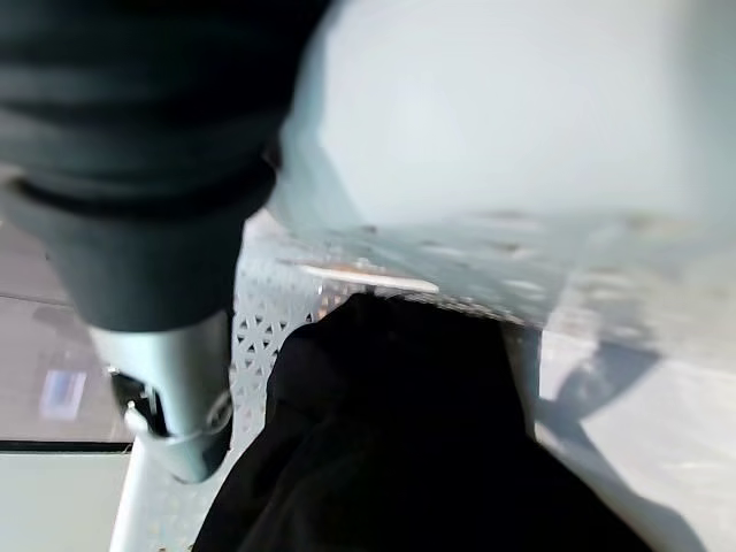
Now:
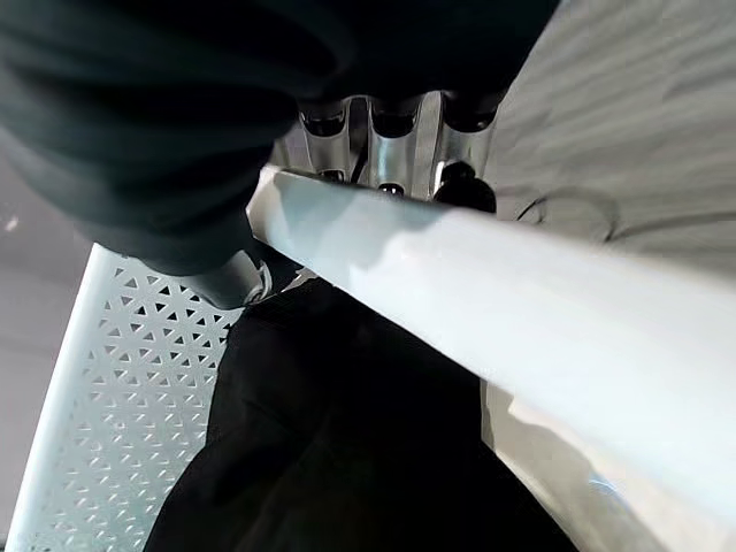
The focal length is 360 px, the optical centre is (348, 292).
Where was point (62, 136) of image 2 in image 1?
on the gripper
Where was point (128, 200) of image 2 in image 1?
on the gripper
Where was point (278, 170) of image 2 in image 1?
moved
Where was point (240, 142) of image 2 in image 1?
on the gripper
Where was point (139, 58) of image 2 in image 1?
on the gripper
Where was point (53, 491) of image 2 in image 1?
out of view
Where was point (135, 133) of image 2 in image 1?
on the gripper
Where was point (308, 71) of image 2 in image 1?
on the gripper
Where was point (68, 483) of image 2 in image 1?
out of view
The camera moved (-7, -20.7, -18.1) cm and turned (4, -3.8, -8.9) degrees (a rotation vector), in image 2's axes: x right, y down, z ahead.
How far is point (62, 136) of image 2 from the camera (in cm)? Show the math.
In image 1: it moves with the camera, so can't triangulate
Depth ≈ 4.3 cm
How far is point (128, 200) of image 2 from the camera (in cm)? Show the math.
In image 1: it moves with the camera, so can't triangulate
Depth ≈ 5.3 cm
